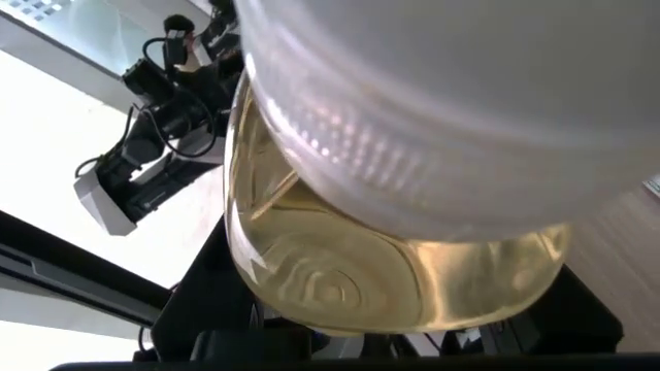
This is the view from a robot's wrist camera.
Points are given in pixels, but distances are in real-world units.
A straight line from the point at 586,272 to the point at 597,253 would be 1.0 in long.
The camera sees the point at 592,249 at a depth of 14.6 in.
The segment joining the point at 618,255 and the point at 637,281 has a length of 1.2 in.
The camera is separated from the point at 597,253 by 14.5 in.
As the crow flies, the point at 592,249 to the point at 630,266 is 1.4 in.
The z-distance from the camera to the point at 630,266 is 13.4 in.
The point at 586,272 appears at a camera distance of 14.4 in.
The depth at the point at 637,281 is 13.0 in.
